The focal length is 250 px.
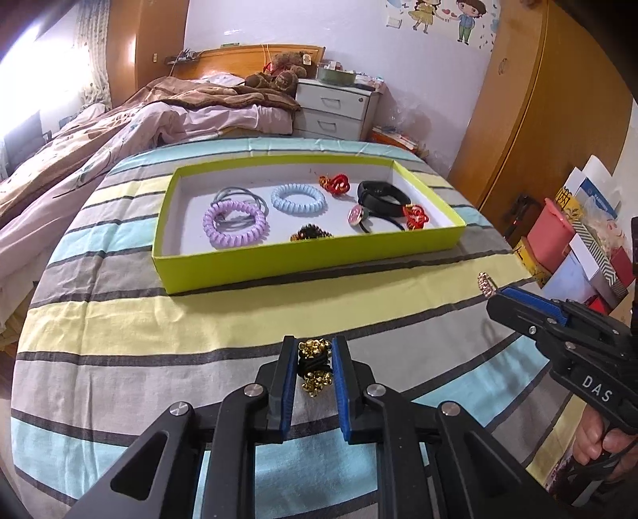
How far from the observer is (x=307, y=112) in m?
1.100

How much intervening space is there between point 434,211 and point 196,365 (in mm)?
278

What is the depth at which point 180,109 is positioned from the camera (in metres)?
0.627

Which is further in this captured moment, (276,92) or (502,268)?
(276,92)

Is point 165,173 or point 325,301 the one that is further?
point 165,173

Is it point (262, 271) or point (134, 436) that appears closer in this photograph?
point (134, 436)

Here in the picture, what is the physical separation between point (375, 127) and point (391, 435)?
165.7 cm

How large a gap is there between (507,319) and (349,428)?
0.124 metres

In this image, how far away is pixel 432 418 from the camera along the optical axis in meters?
0.066

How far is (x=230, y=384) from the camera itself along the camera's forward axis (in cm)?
12.3

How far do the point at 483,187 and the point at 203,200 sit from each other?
3.338ft

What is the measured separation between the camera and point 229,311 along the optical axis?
0.153 metres

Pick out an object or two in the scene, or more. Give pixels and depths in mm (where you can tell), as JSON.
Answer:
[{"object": "blue coil tie", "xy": [299, 199]}, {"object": "purple coil tie", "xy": [235, 224]}, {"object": "green tray", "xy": [303, 264], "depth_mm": 176}, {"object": "gold bell hair tie", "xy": [314, 365]}, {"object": "striped bedspread", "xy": [160, 319], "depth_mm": 137}]

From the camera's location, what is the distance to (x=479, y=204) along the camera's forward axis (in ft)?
2.698

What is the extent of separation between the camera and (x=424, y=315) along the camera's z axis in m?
0.175

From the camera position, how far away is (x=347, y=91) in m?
0.951

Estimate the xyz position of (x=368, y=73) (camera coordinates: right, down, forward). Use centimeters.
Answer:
(33.7, -134.3, 115.3)

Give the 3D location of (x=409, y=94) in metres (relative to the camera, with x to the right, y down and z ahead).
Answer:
(0.599, -1.195, 1.164)
